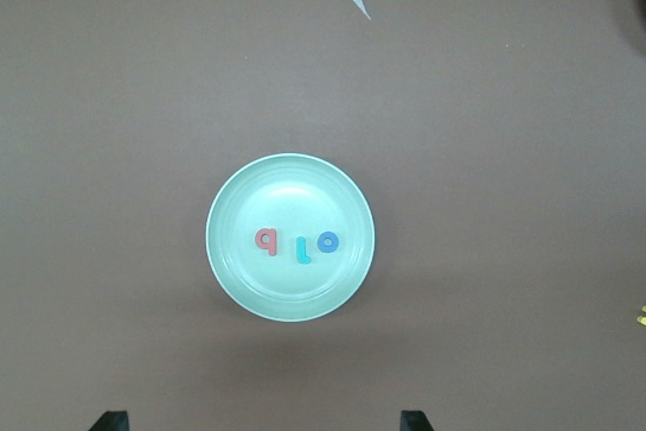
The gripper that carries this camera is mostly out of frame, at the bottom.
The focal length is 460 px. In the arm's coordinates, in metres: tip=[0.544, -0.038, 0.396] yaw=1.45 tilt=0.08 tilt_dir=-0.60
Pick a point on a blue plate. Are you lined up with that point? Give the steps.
Blue plate: pixel (289, 235)
Where the gripper would land: (298, 247)
Gap right in the image ~ -0.011 m
Gap up in the image ~ 0.014 m
Image right, in the arm's axes = (cos(yaw), sin(yaw)) = (cos(1.45), sin(1.45)) = (0.121, 0.993)
Image up, in the arm's axes = (-sin(yaw), cos(yaw)) = (-0.993, 0.121)
Move = gap right * image right + gap up * image up = -0.011 * (0.121, 0.993) + 0.014 * (-0.993, 0.121) = (-0.015, -0.009) m
Goal = tip + move = (0.544, -0.038) + (-0.015, -0.009) = (0.529, -0.047) m
Length of the move = sqrt((-0.015)**2 + (-0.009)**2) = 0.017 m
Lined up (within 0.02 m)? 0.017 < 0.02, so yes
